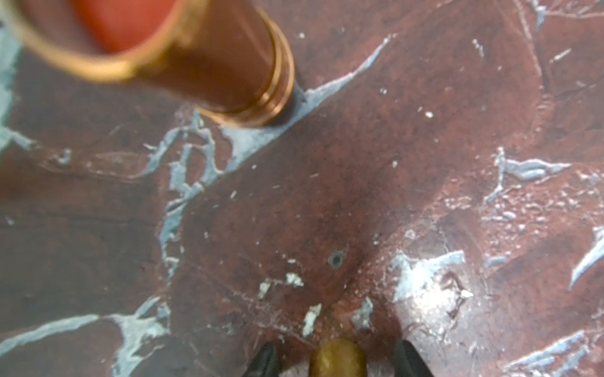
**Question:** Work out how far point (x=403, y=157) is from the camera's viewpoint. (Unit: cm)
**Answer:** 8.7 centimetres

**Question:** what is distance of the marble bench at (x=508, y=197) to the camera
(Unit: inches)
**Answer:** 3.4 inches

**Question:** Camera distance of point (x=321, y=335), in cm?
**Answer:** 9.8 centimetres

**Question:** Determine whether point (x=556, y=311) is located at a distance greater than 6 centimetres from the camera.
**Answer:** yes

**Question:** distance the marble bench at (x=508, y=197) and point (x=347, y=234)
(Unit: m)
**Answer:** 0.052 metres

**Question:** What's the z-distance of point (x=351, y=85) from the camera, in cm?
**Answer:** 8.5 centimetres

